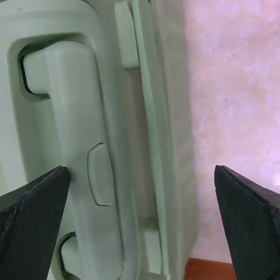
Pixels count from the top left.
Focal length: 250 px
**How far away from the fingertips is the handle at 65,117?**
~5.5 centimeters.

